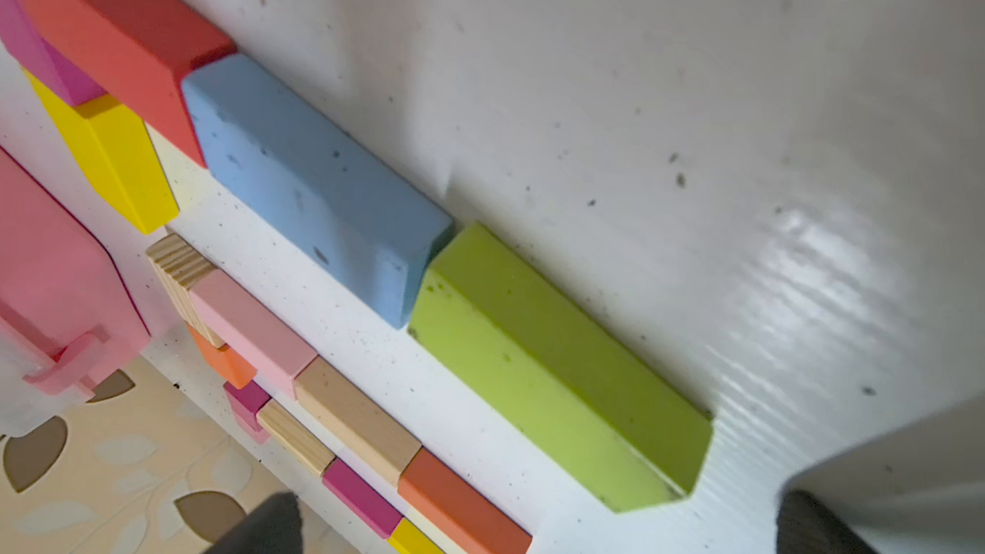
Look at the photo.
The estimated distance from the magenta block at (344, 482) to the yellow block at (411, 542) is 6 cm.
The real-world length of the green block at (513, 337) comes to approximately 6 cm.
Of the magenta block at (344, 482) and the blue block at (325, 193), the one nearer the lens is the blue block.
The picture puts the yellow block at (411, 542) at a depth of 32 cm.
